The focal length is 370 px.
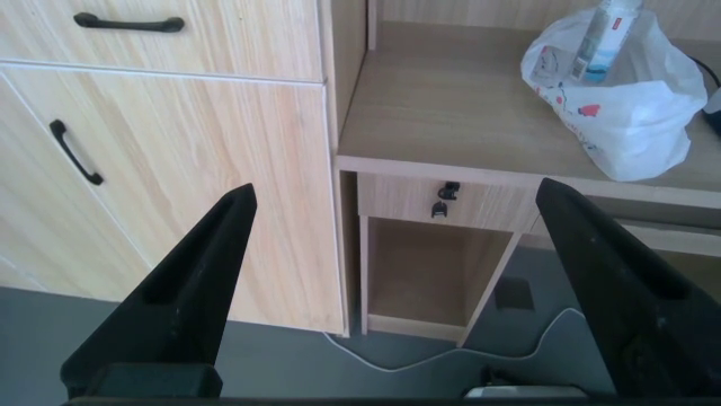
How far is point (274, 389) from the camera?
0.929 metres

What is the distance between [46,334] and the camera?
0.978 metres

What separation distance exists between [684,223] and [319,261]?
59.7 cm

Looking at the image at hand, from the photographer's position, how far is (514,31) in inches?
29.49

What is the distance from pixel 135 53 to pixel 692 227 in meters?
0.808

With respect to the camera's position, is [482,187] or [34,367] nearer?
[482,187]

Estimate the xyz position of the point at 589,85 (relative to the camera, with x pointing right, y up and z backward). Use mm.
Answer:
(356, 195, -570)

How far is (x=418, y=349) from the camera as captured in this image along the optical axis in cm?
99.4

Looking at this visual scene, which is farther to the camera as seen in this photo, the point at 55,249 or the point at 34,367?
the point at 34,367

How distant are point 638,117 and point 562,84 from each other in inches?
7.36

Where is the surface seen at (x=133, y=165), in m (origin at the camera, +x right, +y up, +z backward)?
(-0.348, 0.072, -0.571)

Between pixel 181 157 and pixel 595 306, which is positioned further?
pixel 181 157

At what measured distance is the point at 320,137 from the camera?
492 millimetres

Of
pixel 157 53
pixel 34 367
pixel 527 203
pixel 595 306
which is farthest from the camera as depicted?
pixel 34 367

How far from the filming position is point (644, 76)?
0.572 metres

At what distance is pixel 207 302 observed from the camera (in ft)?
0.307

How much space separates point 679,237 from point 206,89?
713mm

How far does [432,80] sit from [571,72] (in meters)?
0.217

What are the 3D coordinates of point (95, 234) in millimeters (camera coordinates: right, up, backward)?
(-526, -44, -737)

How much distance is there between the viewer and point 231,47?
0.414 meters

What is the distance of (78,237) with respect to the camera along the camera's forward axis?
754 mm

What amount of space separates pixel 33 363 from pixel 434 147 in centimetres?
111.6

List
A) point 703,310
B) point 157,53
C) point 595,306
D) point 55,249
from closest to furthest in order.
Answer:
point 703,310 < point 595,306 < point 157,53 < point 55,249
